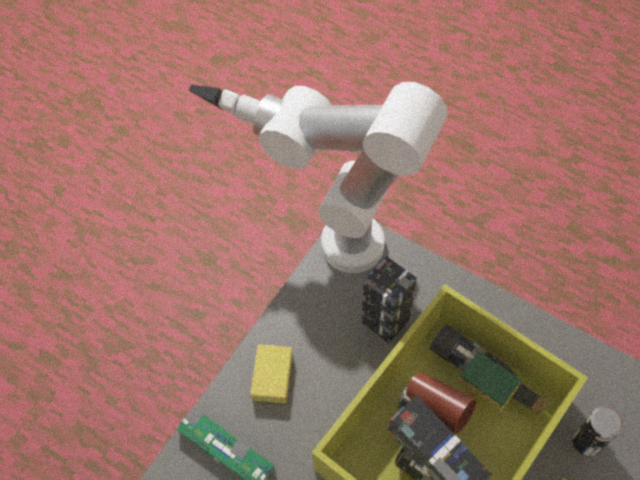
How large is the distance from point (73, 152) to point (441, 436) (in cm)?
173.0

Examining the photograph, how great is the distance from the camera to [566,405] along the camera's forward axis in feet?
4.458

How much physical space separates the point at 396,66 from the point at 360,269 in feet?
4.222

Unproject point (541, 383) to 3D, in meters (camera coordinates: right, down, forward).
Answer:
(0.419, 0.272, 1.493)

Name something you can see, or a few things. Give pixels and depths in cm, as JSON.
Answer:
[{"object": "can", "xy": [597, 431], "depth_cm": 132.4}, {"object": "box", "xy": [224, 447], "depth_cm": 142.3}]

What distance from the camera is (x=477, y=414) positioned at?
1.474 meters

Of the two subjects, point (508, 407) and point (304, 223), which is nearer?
point (508, 407)

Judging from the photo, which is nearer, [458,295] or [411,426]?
[411,426]

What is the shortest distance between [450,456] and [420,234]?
3.823 ft

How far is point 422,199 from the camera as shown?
95.96 inches

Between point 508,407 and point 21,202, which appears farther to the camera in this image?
point 21,202

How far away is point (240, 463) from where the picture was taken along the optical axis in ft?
4.618

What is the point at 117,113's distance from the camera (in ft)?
8.657

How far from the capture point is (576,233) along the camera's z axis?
236.3 centimetres

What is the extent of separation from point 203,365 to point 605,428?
3.865ft

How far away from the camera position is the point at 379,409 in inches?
58.42

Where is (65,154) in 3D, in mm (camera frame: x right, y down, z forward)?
(-826, -277, 2560)

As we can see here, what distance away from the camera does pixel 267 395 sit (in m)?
1.464
